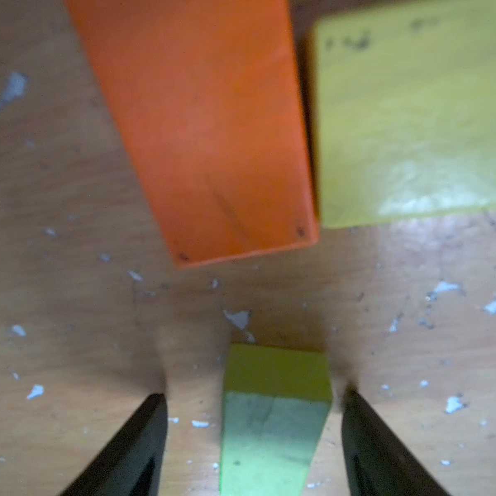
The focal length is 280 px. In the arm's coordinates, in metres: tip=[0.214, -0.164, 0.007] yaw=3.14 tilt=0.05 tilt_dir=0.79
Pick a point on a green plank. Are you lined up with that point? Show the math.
Green plank: pixel (271, 434)
Going straight down, the gripper lands at: (248, 408)
Gap right in the image ≈ 0.006 m
Gap up in the image ≈ 0.011 m, after correcting for the viewing angle (in raw pixels, the point is below the landing spot)
Image right, in the arm's axes = (cos(yaw), sin(yaw)) = (cos(3.14), sin(3.14)) = (-1.000, 0.002)
Image up, in the arm's axes = (-sin(yaw), cos(yaw)) = (-0.002, -1.000)
Move = gap right * image right + gap up * image up = 0.006 * (-1.000, 0.002) + 0.011 * (-0.002, -1.000) = (-0.006, -0.011) m
Goal = tip + move = (0.214, -0.164) + (-0.006, -0.011) = (0.208, -0.175) m
Distance to move = sqrt((-0.006)^2 + (-0.011)^2) = 0.013 m
Lined up (within 0.02 m)? 0.013 < 0.02, so yes
